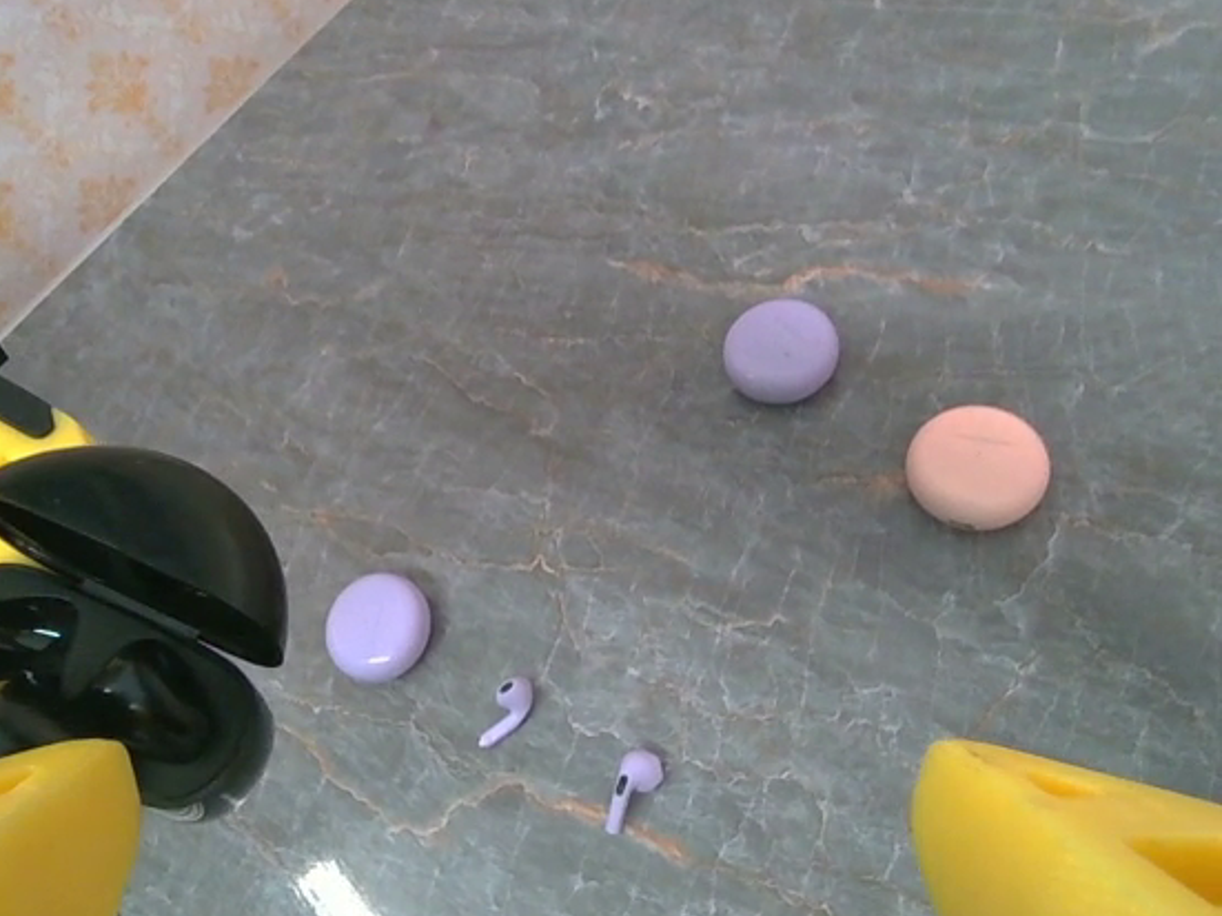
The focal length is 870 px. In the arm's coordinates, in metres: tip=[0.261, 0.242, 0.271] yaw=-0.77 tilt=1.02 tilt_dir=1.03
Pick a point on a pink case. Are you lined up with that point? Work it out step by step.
Pink case: at (979, 466)
Where the gripper would land if lowered straight down: (772, 900)
Offset right in the picture ≈ 0.098 m
Offset up in the picture ≈ 0.143 m
Picture right, in the arm's axes = (cos(yaw), sin(yaw)) = (cos(-0.77), sin(-0.77)) = (0.718, -0.696)
Picture up, in the arm's axes = (-sin(yaw), cos(yaw)) = (0.696, 0.718)
Move = offset right × picture right + offset up × picture up = 0.098 × (0.718, -0.696) + 0.143 × (0.696, 0.718) = (0.170, 0.034) m
New position = tip + move = (0.261, 0.242) + (0.170, 0.034) = (0.431, 0.276) m
Distance to move = √(0.170² + 0.034²) = 0.173 m
Lined up (within 0.02 m)? 0.173 ≥ 0.02, so no
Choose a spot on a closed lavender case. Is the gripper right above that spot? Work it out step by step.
Closed lavender case: at (380, 624)
Where the gripper would land if lowered straight down: (772, 900)
Offset right in the picture ≈ -0.152 m
Offset up in the picture ≈ 0.111 m
Picture right, in the arm's axes = (cos(yaw), sin(yaw)) = (cos(-0.77), sin(-0.77)) = (0.718, -0.696)
Picture up, in the arm's axes = (-sin(yaw), cos(yaw)) = (0.696, 0.718)
Move = offset right × picture right + offset up × picture up = -0.152 × (0.718, -0.696) + 0.111 × (0.696, 0.718) = (-0.032, 0.185) m
New position = tip + move = (0.261, 0.242) + (-0.032, 0.185) = (0.229, 0.427) m
Distance to move = √((-0.032)² + 0.185²) = 0.188 m
Lined up (within 0.02 m)? 0.188 ≥ 0.02, so no
